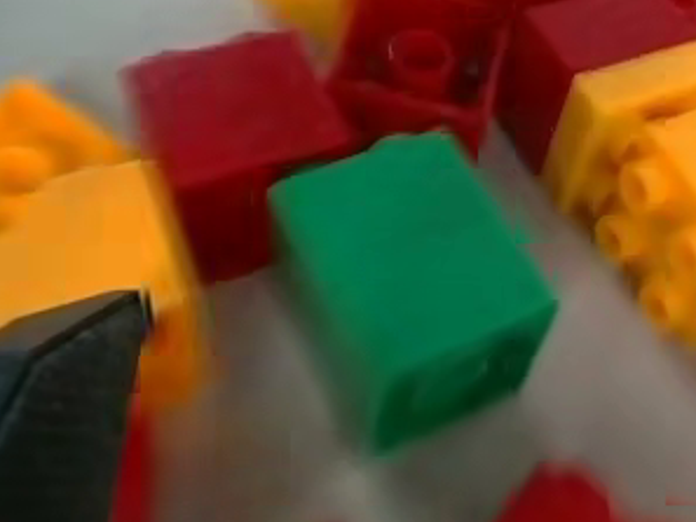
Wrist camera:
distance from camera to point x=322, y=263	136 millimetres
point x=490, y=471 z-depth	148 millimetres
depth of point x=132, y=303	103 millimetres
